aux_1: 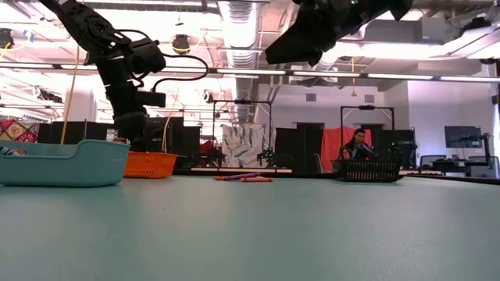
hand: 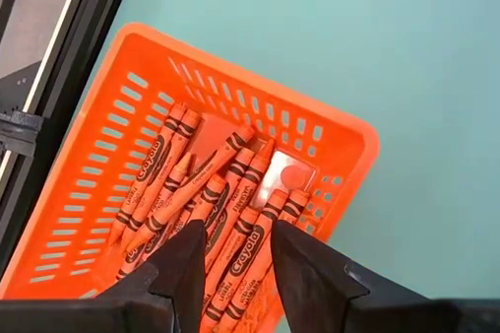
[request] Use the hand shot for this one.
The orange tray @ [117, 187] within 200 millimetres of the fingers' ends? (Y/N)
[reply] Y.
